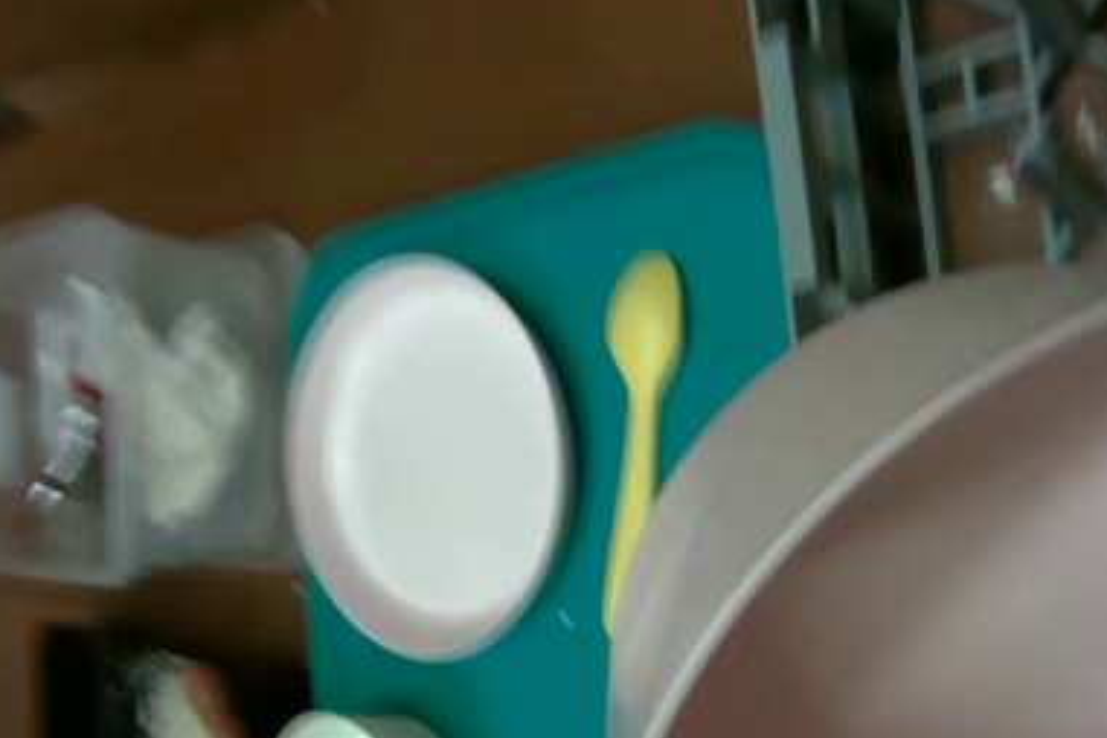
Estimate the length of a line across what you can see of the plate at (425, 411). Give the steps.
Actual size ≈ 18.7 cm
Edge pixels: (427, 257), (427, 658)
Apparent size = 658 − 257 = 401 px
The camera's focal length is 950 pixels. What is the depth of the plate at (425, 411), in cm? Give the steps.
Depth = focal length × actual size / apparent size = 950 × 18.7 / 401 = 44.3 cm
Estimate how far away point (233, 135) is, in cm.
55.6
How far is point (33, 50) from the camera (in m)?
0.639
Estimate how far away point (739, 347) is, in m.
0.360
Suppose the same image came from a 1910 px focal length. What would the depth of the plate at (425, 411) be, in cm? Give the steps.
Depth = focal length × actual size / apparent size = 1910 × 18.7 / 401 = 89.1 cm
